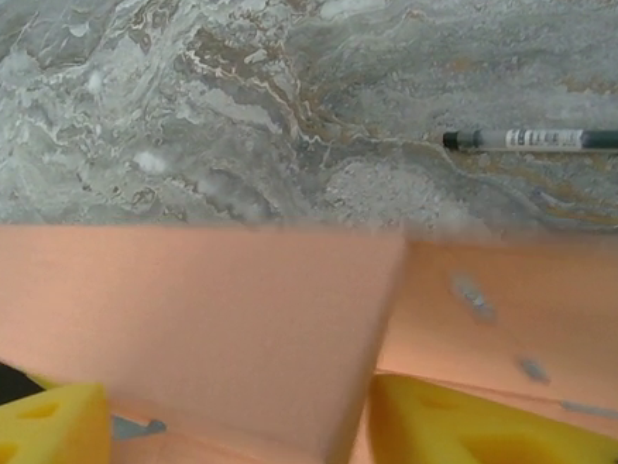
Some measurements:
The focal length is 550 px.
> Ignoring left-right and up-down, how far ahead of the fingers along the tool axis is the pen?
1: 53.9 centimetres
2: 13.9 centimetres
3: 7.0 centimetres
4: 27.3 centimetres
2
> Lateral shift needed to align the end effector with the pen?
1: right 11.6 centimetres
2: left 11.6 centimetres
1
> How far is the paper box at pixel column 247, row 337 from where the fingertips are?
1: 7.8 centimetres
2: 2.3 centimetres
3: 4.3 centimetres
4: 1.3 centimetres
4
